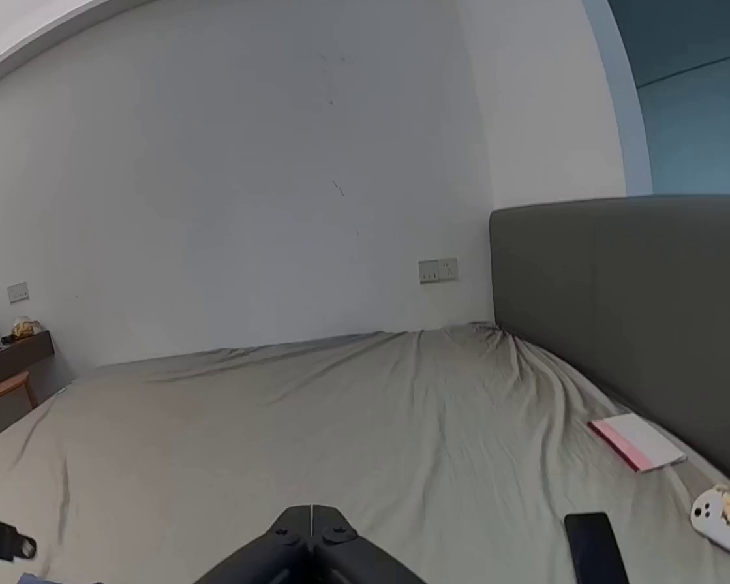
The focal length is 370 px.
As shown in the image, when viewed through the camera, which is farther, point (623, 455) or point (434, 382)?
point (434, 382)

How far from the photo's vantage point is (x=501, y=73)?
1.294 m

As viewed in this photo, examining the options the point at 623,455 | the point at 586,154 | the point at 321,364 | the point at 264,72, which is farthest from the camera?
the point at 264,72

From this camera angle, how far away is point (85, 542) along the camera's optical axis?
0.416 m

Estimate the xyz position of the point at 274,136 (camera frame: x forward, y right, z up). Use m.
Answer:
(1.491, -0.364, 0.682)

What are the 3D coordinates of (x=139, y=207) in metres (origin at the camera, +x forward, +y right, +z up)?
(1.470, -1.005, 0.427)

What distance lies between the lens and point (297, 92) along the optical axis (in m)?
1.473

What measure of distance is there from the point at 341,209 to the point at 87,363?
4.935 ft

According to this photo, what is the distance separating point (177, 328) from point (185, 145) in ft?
2.778

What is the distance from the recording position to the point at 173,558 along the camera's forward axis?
419mm

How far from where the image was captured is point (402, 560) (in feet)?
1.411

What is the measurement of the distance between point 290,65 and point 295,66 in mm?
23

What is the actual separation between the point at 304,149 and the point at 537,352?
1.205 m

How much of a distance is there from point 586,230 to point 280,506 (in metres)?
1.007

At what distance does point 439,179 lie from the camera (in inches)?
62.18

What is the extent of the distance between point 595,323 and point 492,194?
86.4 centimetres

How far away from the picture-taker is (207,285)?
1549mm

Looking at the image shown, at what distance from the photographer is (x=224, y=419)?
91.3cm

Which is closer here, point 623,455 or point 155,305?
point 623,455

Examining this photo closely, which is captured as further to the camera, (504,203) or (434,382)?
(504,203)

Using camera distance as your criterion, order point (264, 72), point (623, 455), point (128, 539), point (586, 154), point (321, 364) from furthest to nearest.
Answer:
point (264, 72), point (321, 364), point (586, 154), point (623, 455), point (128, 539)

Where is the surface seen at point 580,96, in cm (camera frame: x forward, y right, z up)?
(89.0, 63.3, 58.3)

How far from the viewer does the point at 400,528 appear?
496 mm
